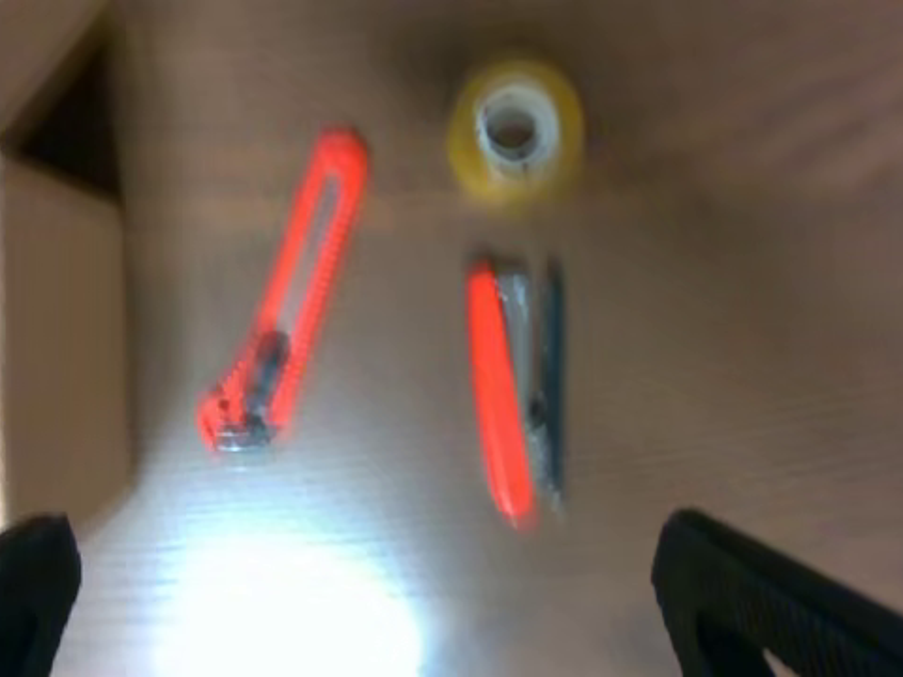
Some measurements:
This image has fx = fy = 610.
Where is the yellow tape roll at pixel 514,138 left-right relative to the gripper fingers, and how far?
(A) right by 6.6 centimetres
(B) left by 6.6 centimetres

(A) right by 6.6 centimetres

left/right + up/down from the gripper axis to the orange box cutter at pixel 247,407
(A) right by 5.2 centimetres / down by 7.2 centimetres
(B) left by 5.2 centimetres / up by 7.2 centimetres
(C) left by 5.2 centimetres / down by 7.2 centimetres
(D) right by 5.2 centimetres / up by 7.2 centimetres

(C) left by 5.2 centimetres / down by 7.2 centimetres

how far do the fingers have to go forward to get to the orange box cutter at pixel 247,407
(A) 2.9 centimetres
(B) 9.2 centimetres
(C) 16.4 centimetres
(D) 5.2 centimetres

(C) 16.4 centimetres

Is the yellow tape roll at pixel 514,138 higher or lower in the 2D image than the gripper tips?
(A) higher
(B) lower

(A) higher

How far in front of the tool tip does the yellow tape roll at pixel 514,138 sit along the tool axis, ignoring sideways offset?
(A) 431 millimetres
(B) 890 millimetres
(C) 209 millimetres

(C) 209 millimetres

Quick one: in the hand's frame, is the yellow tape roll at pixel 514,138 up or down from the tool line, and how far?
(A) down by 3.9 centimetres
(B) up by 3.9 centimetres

(B) up by 3.9 centimetres

